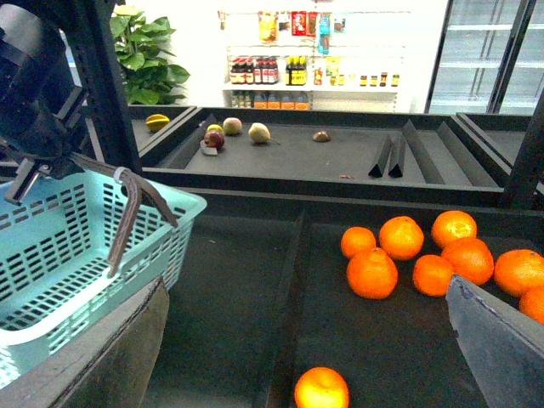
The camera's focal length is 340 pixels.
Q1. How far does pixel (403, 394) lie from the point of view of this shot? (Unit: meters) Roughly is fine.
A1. 0.49 m

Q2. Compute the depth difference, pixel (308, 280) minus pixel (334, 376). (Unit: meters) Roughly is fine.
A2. 0.23 m

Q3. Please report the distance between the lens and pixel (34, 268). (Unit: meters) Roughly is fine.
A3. 0.62 m

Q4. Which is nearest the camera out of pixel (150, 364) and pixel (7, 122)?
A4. Pixel (150, 364)

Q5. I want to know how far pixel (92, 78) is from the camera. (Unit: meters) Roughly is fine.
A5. 0.74 m

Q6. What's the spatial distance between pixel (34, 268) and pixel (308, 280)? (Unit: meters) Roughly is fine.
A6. 0.52 m

